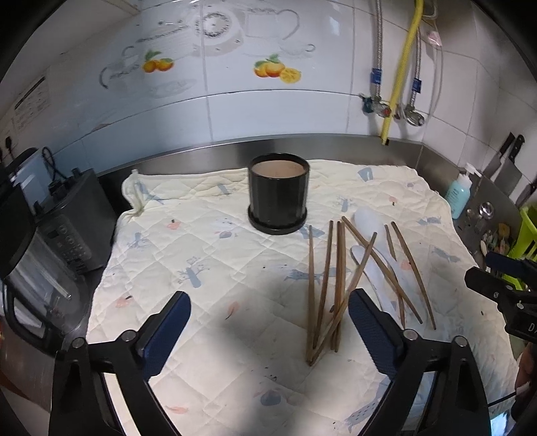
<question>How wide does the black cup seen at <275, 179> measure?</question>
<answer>9.4 centimeters</answer>
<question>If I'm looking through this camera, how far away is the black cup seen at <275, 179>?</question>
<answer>29.2 centimeters</answer>
